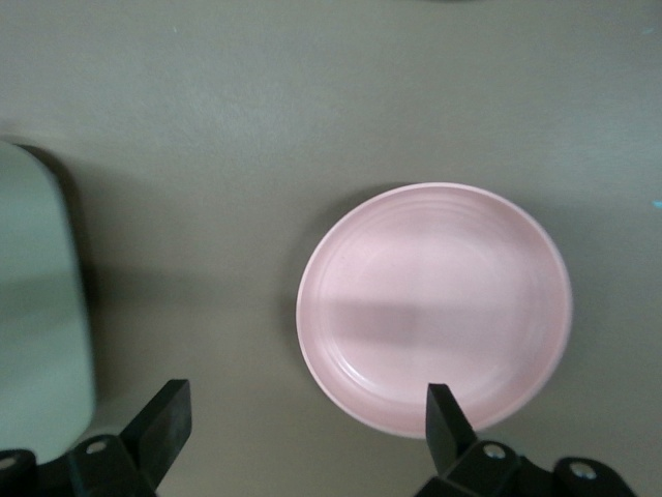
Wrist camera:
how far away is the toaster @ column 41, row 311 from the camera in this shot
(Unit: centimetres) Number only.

26.9

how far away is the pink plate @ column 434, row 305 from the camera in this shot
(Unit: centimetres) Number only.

31.7

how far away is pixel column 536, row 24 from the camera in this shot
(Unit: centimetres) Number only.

26.9

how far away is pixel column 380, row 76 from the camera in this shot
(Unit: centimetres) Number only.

28.1

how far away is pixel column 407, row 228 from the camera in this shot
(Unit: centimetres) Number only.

30.3

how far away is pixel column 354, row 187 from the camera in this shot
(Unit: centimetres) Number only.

30.0

